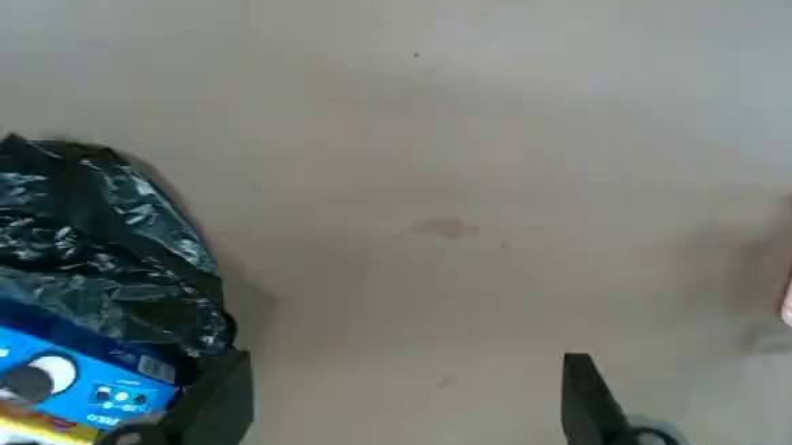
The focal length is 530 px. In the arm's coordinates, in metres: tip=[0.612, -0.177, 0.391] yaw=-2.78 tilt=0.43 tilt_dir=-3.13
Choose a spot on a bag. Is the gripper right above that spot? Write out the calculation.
Bag: pixel (100, 251)
Going straight down, the gripper lands at: (275, 143)
Offset right in the picture ≈ -0.141 m
Offset up in the picture ≈ -0.057 m
Picture right, in the arm's axes = (cos(yaw), sin(yaw)) = (cos(-2.78), sin(-2.78)) = (-0.935, -0.354)
Picture up, in the arm's axes = (-sin(yaw), cos(yaw)) = (0.354, -0.935)
Move = offset right × picture right + offset up × picture up = -0.141 × (-0.935, -0.354) + (-0.057) × (0.354, -0.935) = (0.112, 0.103) m
Goal = tip + move = (0.612, -0.177) + (0.112, 0.103) = (0.724, -0.074) m
Distance to move = √(0.112² + 0.103²) = 0.152 m
Lined up (within 0.02 m)? 0.152 ≥ 0.02, so no
